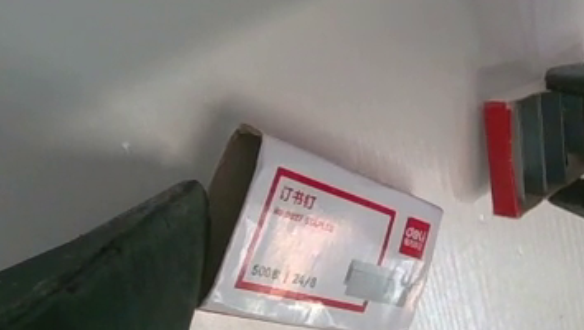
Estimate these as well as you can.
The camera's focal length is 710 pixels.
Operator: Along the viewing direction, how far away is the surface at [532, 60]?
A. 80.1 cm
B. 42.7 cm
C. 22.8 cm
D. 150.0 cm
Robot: C. 22.8 cm
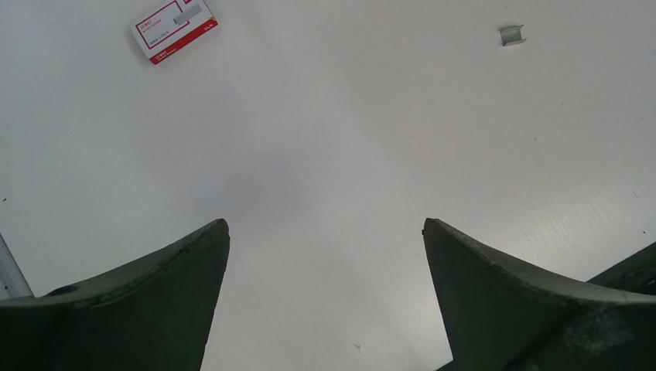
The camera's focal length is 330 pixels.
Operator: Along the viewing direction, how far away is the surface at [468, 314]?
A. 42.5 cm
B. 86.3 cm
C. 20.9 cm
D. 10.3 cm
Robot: D. 10.3 cm
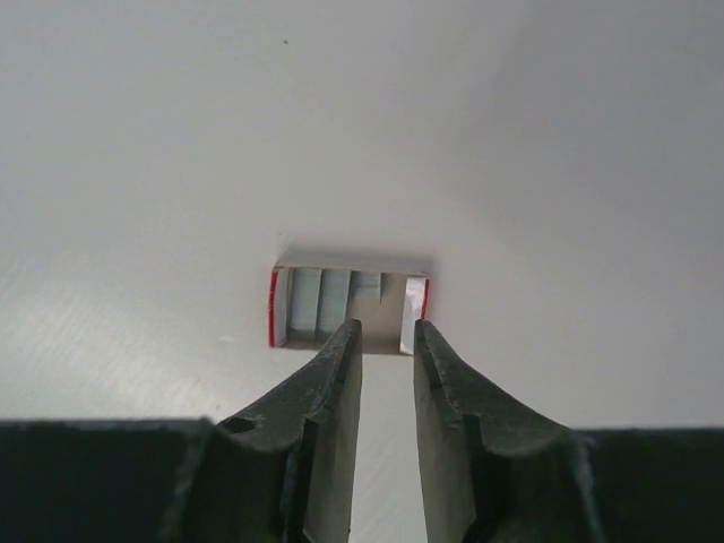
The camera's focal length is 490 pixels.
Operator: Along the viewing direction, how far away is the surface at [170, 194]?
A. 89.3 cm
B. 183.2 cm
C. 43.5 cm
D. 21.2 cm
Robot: D. 21.2 cm
